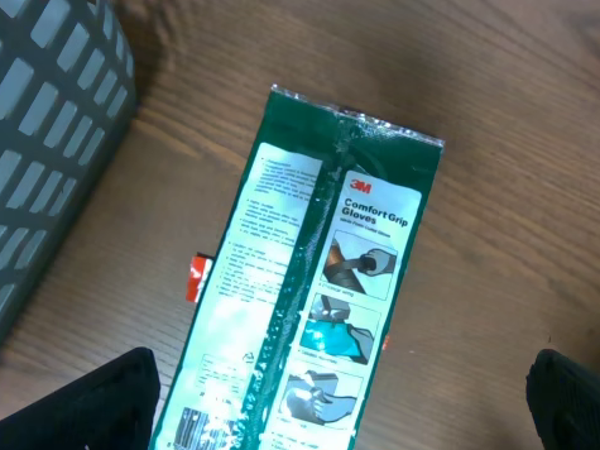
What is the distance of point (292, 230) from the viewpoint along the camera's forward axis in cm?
30.1

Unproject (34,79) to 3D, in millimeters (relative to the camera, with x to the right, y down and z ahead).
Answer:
(-126, -70, 208)

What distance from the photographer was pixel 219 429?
0.942 feet

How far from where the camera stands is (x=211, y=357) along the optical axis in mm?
293

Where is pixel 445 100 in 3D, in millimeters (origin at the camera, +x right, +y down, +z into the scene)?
(125, -107, 341)

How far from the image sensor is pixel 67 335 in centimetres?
31.2

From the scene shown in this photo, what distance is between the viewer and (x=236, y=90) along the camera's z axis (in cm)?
33.9

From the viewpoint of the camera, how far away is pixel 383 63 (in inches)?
13.57

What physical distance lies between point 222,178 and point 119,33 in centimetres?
11.6

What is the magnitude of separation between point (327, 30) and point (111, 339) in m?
0.298

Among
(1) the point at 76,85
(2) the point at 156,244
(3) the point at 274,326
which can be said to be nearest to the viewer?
(1) the point at 76,85

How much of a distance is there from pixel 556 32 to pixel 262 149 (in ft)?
0.956

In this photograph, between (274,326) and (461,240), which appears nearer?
(274,326)

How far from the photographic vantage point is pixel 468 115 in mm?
340

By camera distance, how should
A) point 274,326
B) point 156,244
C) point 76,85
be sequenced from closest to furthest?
point 76,85, point 274,326, point 156,244

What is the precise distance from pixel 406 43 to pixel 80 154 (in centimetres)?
26.8

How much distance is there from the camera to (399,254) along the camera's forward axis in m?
0.299

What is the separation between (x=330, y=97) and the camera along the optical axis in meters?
0.339

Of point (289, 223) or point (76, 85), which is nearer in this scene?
point (76, 85)

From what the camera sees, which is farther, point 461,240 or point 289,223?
point 461,240

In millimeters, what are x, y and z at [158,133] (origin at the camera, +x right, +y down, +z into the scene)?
(-110, -72, 333)

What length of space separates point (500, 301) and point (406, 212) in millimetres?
112

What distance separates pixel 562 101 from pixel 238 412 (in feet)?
1.217
